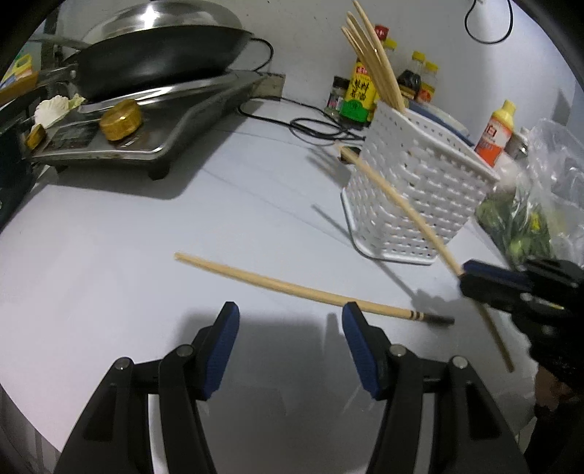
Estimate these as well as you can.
Input: Estimate the camera's range to the spot at <180, 80>. (Unit: centimeters) A rough figure will do. Don't use digits.
Output: Twenty centimetres
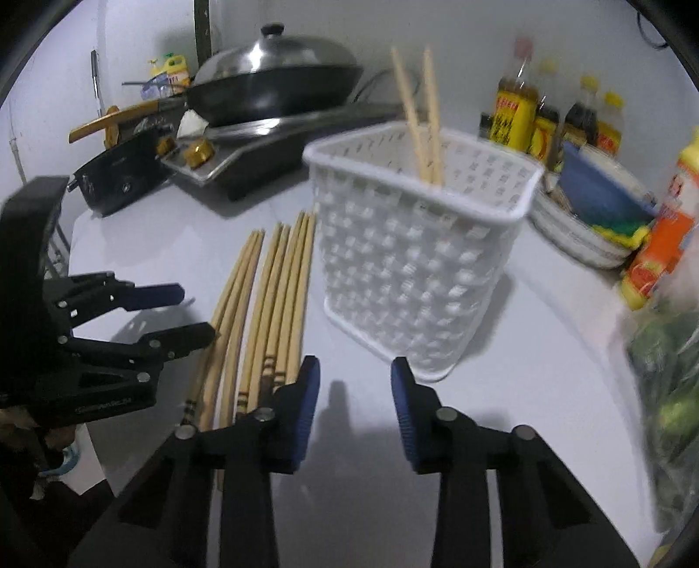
Input: Estimate the camera's range to the spot at <320, 198>. (Unit: centimeters) A rough figure will do. Don't use digits.
Output: Twelve centimetres
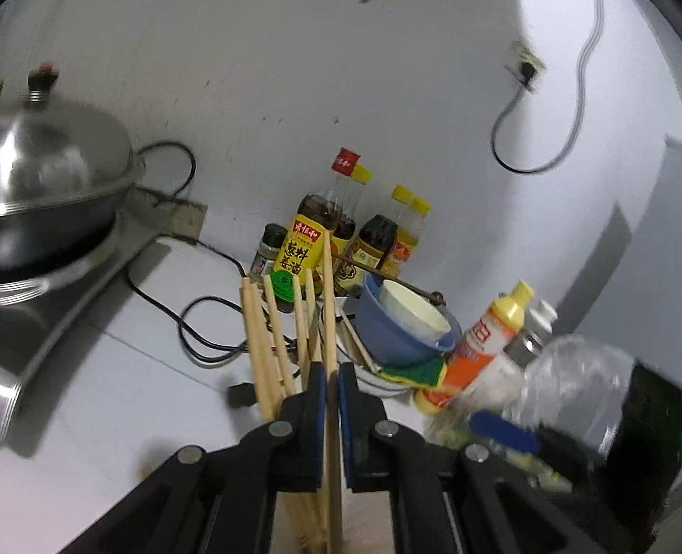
Input: Estimate the camera's range to the spot at <231, 350>. (Unit: centimeters) A rough figure will do. Don't use digits.
Output: Thirty-three centimetres
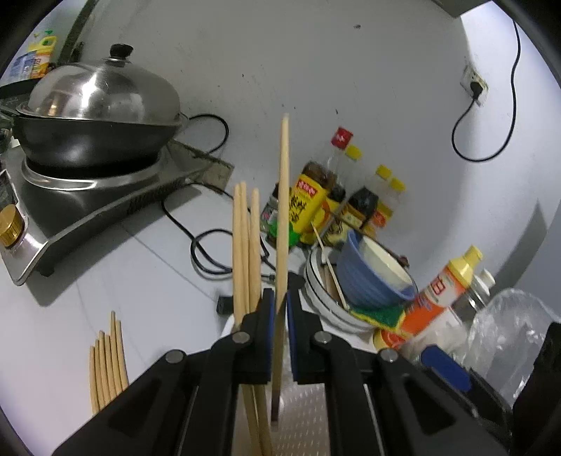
Input: Estimate the camera's range to the spot at <192, 297>. (Unit: centimeters) A rough figure will do. Don't use digits.
Output: Twenty-five centimetres
